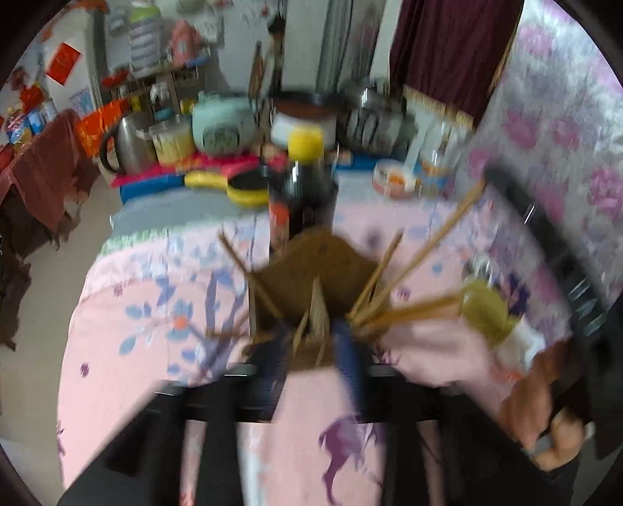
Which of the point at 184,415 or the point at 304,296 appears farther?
the point at 304,296

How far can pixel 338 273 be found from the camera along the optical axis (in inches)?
9.95

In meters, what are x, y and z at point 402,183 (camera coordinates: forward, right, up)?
(0.595, 0.245, 0.224)

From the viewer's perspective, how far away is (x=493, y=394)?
28.0 centimetres

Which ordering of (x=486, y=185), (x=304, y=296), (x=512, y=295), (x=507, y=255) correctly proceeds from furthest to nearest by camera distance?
(x=507, y=255)
(x=512, y=295)
(x=304, y=296)
(x=486, y=185)

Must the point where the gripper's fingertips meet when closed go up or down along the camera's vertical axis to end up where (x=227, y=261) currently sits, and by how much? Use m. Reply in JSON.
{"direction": "up", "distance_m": 0.041}

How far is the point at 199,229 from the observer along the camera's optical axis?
0.461 m

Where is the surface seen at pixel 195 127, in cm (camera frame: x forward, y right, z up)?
(60.0, -37.2, 43.7)

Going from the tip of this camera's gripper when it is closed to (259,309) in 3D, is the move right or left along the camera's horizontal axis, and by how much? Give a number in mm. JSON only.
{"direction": "left", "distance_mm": 54}

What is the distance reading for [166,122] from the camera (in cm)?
56.6

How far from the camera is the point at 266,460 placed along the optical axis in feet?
0.727

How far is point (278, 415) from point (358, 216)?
16.76 inches

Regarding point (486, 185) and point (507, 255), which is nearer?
point (486, 185)

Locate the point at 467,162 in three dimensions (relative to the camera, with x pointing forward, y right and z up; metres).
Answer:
(0.539, 0.445, 0.297)

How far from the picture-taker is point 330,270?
24.8 centimetres

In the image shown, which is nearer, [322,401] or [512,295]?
[322,401]

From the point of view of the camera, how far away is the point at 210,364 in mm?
297

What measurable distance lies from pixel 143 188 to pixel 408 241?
2.694ft

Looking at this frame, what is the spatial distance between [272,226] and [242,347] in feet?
0.599

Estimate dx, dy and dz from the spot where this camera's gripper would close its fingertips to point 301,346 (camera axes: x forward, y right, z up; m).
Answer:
(0.110, -0.012, -0.051)

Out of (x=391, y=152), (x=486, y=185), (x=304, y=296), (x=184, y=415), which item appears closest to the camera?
(x=184, y=415)

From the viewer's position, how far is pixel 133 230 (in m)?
0.475

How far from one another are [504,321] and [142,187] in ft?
3.382

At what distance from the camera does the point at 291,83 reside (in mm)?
1603

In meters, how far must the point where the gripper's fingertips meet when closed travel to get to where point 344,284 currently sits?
0.141

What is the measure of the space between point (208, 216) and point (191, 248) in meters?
0.124

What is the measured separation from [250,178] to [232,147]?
0.673 ft
